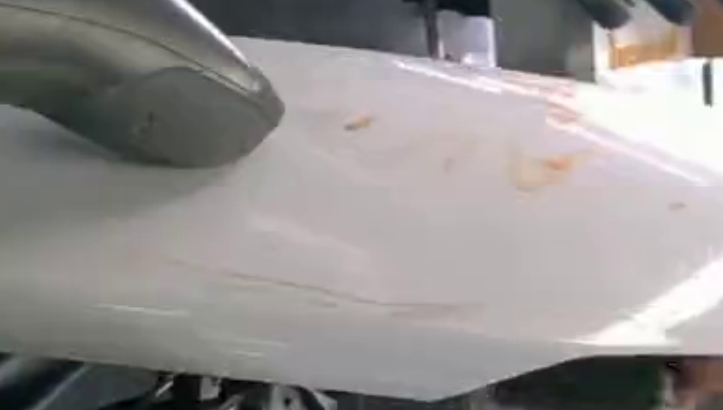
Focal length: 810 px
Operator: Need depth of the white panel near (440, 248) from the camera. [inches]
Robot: Along the camera's viewing axis, the white panel near (440, 248) is 4 inches out.
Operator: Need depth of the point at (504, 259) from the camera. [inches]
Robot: Along the camera's viewing axis, the point at (504, 259) is 4 inches out.
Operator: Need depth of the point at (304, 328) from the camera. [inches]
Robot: Along the camera's viewing axis, the point at (304, 328) is 5 inches out.
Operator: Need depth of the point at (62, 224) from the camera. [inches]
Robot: Along the camera's viewing axis, the point at (62, 224) is 4 inches out.
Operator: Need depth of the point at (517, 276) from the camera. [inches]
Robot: Along the camera's viewing axis, the point at (517, 276) is 4 inches out.
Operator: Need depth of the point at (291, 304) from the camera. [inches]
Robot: Along the camera's viewing axis, the point at (291, 304) is 5 inches out.
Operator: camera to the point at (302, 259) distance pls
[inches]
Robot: The point at (302, 259) has a depth from the camera of 5 inches.
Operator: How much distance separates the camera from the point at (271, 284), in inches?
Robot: The depth at the point at (271, 284) is 5 inches.
